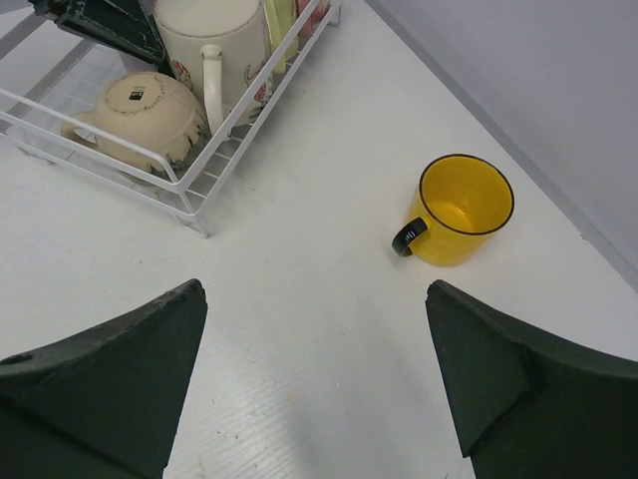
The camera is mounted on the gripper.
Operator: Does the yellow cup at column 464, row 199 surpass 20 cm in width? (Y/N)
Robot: N
